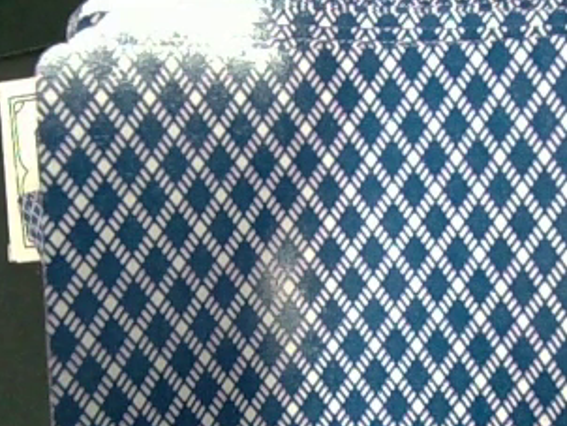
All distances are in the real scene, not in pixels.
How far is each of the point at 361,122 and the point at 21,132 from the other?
228 millimetres

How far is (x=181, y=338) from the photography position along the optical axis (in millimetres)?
69

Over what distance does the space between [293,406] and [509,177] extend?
0.029 meters

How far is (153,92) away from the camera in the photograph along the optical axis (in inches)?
2.59

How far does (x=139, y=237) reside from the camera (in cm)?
6.8

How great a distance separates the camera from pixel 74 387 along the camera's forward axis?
0.070m

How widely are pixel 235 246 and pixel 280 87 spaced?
0.015 metres

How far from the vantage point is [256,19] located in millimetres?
67

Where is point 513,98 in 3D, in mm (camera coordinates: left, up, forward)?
(-20, 10, 62)

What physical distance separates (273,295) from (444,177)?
0.74 inches

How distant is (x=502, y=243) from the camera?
0.064m

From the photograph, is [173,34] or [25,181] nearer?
[173,34]

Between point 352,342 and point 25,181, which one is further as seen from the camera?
point 25,181

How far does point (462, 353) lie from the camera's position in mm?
66

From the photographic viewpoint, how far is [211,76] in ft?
0.214

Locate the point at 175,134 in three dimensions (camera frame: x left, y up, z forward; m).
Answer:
(0.009, 0.007, 0.066)

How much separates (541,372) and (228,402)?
0.029m

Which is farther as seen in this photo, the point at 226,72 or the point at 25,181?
the point at 25,181

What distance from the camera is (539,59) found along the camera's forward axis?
0.061m

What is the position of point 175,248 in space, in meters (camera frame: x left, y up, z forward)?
(0.010, -0.003, 0.068)
